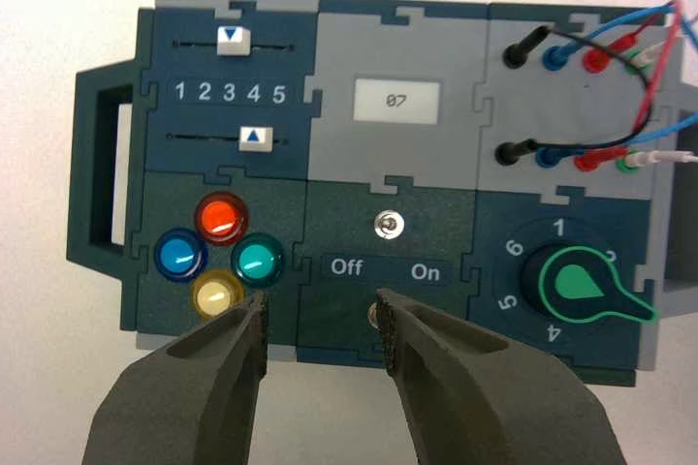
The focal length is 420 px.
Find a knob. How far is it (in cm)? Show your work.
Location: (575, 290)
Endpoints: (589, 247), (589, 322)
Apparent size = 322 − 247 = 75 px
Actual size ≈ 3.9 cm
Distance from the camera = focal length × actual size ÷ apparent size = 420 × 3.9 ÷ 75 = 21.8 cm
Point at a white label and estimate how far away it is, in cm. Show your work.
Location: (389, 101)
Endpoints: (355, 99), (438, 103)
Apparent size = √((438 − 355)² + (103 − 99)²) = 83 px
Actual size ≈ 4.7 cm
Distance from the camera = focal length × actual size ÷ apparent size = 420 × 4.7 ÷ 83 = 23.8 cm
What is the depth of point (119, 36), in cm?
33.5
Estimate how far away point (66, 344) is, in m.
0.352
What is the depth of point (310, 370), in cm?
34.2
